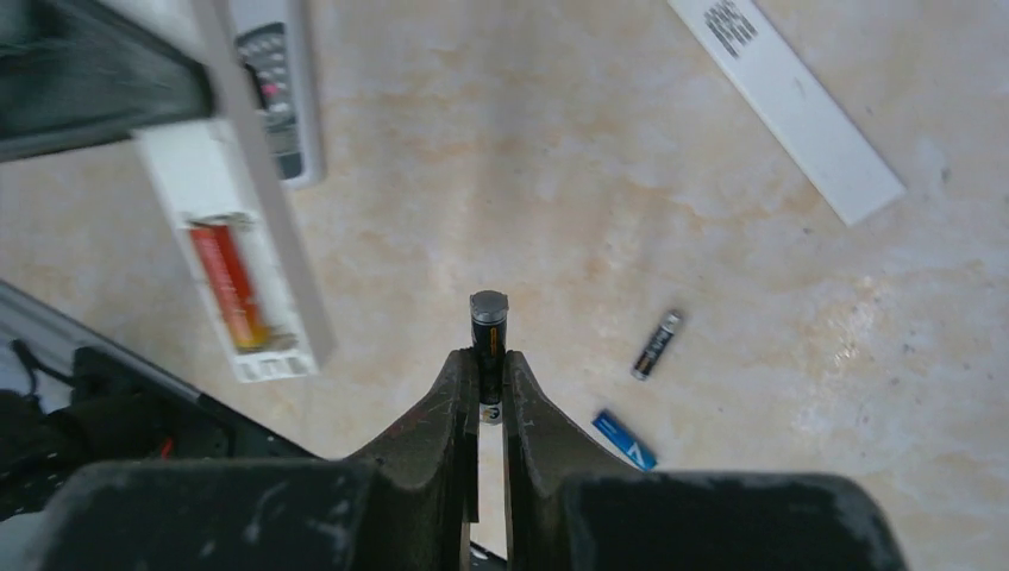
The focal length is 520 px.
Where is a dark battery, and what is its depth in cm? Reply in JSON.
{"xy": [670, 321], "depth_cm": 28.1}
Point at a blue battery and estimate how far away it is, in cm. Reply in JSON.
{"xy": [618, 434], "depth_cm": 29.9}
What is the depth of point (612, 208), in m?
0.29
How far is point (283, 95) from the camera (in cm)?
34.3
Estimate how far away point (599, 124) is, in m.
0.29
